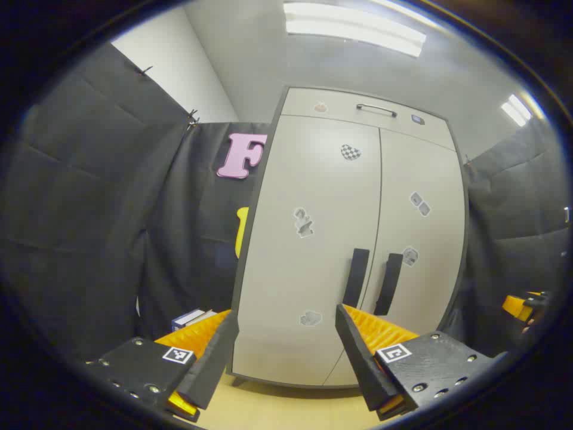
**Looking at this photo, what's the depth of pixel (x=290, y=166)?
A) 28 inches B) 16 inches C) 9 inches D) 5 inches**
B

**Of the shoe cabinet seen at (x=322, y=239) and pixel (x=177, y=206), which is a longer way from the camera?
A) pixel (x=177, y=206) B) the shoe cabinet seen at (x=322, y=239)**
A

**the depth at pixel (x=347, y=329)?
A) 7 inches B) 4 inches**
B

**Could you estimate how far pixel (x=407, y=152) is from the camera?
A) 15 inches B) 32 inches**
A

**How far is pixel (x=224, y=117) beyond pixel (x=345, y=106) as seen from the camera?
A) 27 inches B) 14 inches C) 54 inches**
C

